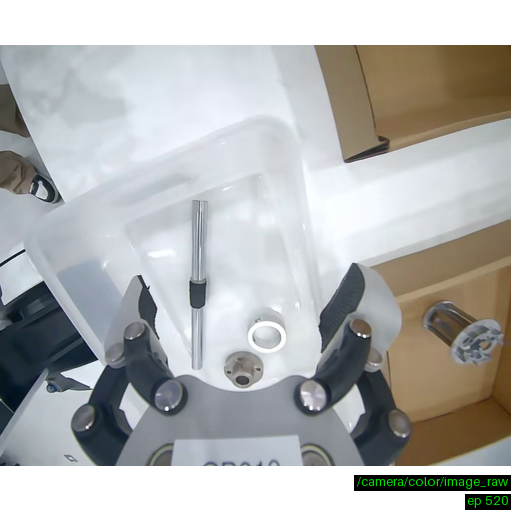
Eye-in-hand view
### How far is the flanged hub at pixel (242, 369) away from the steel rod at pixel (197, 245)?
I get 17.6 centimetres.

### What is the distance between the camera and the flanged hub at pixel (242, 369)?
Looks like 25.5 centimetres.

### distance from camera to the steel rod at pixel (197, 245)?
The camera is 22.5 centimetres from the steel rod at pixel (197, 245).

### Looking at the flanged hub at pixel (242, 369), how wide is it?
4.7 centimetres or so.

